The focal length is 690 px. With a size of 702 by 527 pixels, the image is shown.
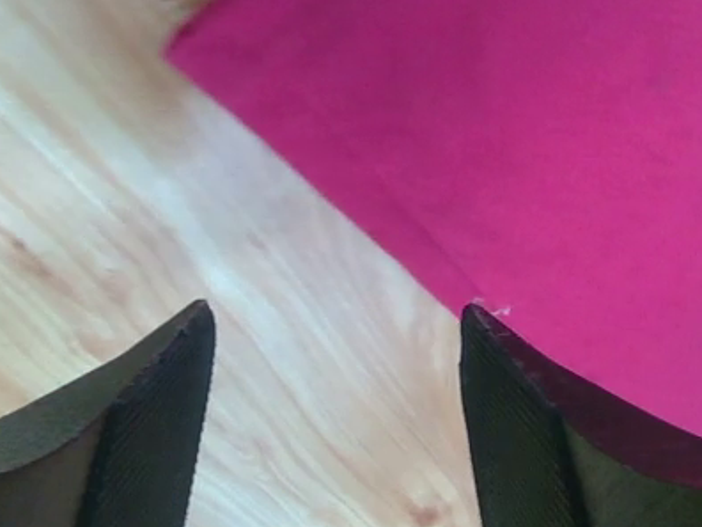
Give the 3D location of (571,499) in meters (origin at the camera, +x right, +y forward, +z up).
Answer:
(0.025, 0.079, -0.026)

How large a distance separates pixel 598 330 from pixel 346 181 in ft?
0.388

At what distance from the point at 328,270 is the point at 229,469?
92 millimetres

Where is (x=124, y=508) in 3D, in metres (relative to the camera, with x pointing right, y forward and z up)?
(-0.029, 0.089, -0.031)

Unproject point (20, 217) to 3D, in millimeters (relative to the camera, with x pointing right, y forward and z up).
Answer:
(-82, 168, 11)

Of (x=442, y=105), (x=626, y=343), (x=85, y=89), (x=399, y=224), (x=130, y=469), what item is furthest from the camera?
(x=626, y=343)

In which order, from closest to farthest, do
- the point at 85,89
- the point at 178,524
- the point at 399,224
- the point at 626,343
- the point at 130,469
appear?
the point at 130,469 < the point at 178,524 < the point at 85,89 < the point at 399,224 < the point at 626,343

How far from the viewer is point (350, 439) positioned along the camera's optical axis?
253 millimetres

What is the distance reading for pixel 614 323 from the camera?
24.7 centimetres

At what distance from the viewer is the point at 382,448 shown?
0.856 feet

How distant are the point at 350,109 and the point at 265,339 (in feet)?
0.261

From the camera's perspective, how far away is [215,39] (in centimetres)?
15.2

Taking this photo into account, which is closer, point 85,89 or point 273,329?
point 85,89

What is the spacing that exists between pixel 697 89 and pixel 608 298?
0.076 metres

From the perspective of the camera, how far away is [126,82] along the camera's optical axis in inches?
6.07

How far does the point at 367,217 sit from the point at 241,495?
0.128 meters

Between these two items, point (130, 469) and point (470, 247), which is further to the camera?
point (470, 247)

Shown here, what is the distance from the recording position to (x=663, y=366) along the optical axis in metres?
0.270

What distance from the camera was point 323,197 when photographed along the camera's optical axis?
18.6 centimetres

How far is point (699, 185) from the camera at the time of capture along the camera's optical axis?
21.5 centimetres

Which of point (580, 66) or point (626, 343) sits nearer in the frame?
point (580, 66)

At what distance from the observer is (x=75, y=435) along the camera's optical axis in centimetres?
7.9
